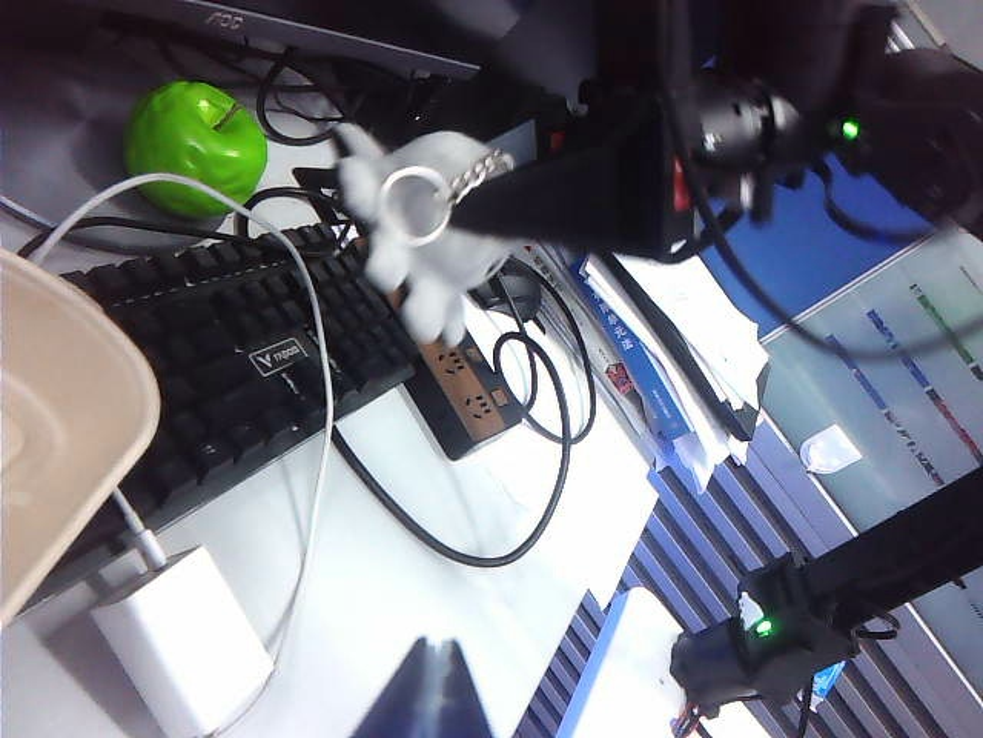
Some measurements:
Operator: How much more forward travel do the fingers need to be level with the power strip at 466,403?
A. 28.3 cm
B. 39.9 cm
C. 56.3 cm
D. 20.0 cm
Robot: B
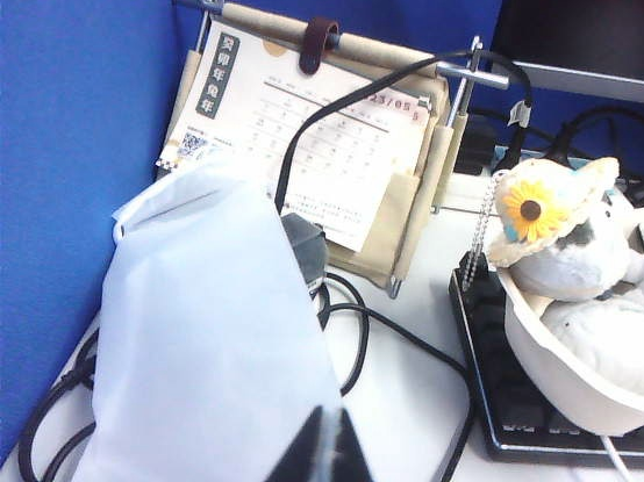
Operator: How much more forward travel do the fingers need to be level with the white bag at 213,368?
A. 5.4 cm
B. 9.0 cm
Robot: B
